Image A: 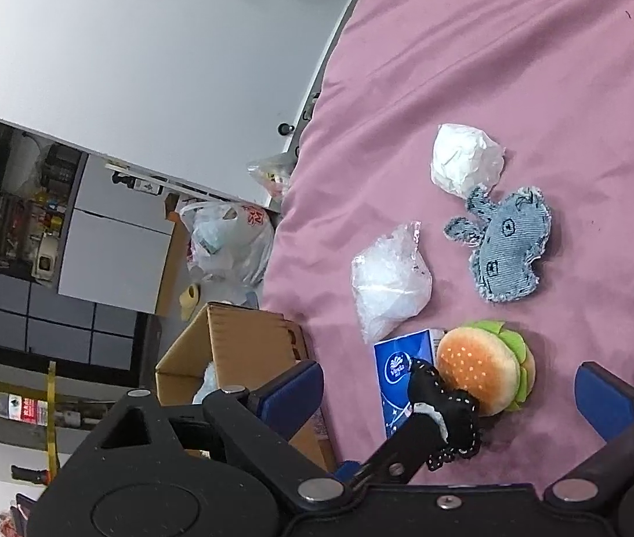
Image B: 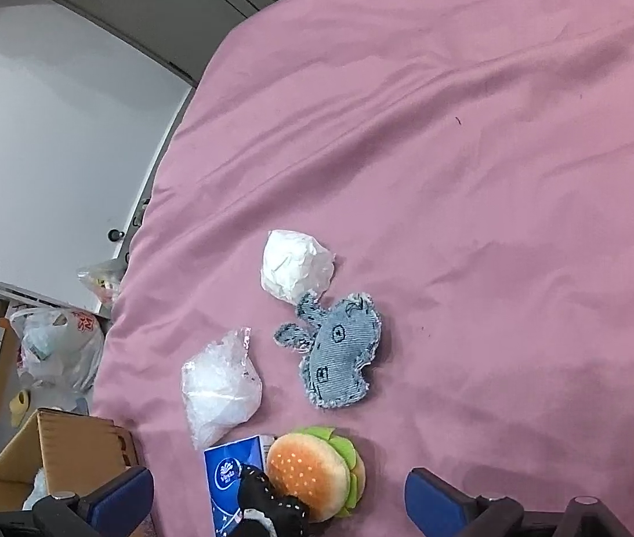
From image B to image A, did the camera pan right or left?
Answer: left
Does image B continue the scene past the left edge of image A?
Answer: no
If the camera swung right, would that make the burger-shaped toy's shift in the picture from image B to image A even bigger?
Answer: no
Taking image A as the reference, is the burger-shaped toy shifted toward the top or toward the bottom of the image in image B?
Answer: toward the bottom
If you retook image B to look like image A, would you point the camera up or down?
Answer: down
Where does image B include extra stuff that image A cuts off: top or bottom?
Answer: top
